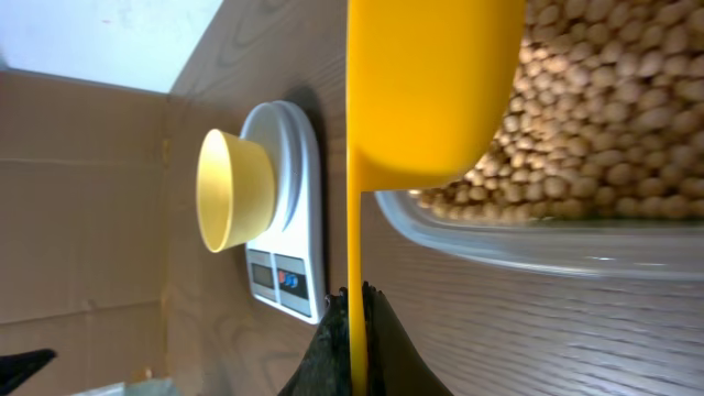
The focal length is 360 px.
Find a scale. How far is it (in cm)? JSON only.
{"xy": [284, 252], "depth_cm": 35.7}
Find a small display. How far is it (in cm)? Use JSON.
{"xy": [262, 276], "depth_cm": 41.1}
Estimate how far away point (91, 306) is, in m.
0.916
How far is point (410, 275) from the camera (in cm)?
24.8
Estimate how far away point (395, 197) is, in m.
0.161
